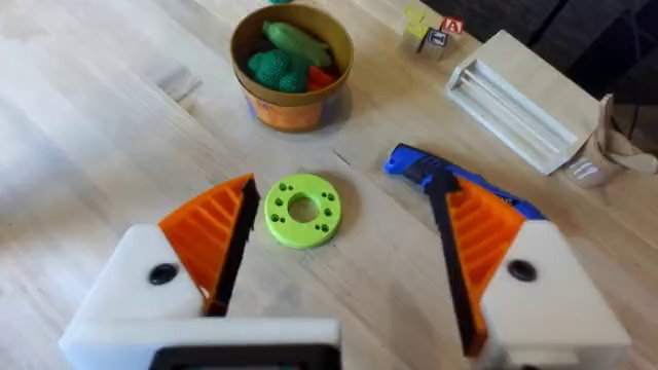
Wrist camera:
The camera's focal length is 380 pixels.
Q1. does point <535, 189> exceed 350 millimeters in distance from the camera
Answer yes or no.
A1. Yes

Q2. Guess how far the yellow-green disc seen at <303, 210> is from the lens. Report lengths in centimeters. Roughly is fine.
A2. About 44 centimeters

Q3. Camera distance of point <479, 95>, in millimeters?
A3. About 530 millimeters

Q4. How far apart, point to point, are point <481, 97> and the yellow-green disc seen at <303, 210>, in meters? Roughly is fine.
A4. About 0.30 meters

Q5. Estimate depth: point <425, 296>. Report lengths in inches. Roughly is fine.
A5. About 17 inches

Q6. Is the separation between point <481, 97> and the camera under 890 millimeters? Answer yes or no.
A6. Yes

